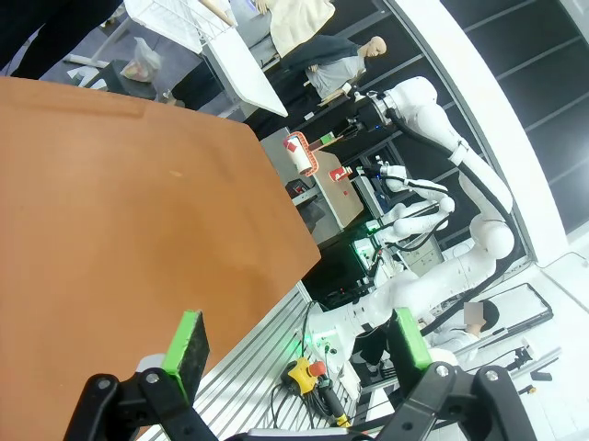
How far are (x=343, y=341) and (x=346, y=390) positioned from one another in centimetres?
21.7

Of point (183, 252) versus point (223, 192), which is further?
point (223, 192)

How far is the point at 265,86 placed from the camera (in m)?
1.687

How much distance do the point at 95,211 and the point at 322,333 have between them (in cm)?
80.2

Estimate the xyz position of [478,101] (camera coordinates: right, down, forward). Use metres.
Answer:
(2.247, -1.517, 3.458)

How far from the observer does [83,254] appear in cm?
38.3

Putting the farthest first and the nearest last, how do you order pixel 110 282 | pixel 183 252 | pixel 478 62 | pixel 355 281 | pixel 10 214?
pixel 478 62, pixel 355 281, pixel 183 252, pixel 110 282, pixel 10 214

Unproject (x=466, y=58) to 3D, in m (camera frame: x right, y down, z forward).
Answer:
(2.106, -2.052, 3.354)

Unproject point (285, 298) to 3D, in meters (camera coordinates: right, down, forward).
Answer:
(-0.027, 0.235, 1.060)

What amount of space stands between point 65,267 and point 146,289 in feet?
0.463

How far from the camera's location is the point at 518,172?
353.2cm

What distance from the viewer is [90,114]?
19.46 inches

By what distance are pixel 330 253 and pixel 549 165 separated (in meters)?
3.420

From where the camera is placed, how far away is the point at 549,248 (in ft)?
11.775

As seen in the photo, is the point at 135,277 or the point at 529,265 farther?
the point at 529,265

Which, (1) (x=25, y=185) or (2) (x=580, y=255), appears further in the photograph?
(2) (x=580, y=255)

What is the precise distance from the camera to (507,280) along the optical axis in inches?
151.70

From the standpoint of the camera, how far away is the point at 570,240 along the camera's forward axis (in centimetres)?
349.1

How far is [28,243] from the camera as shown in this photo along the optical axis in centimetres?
30.9

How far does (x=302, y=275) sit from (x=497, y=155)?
3722mm

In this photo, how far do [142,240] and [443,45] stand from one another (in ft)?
13.728

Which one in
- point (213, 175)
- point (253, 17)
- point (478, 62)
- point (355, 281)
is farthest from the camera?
point (478, 62)

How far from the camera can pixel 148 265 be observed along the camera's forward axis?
49.8 centimetres
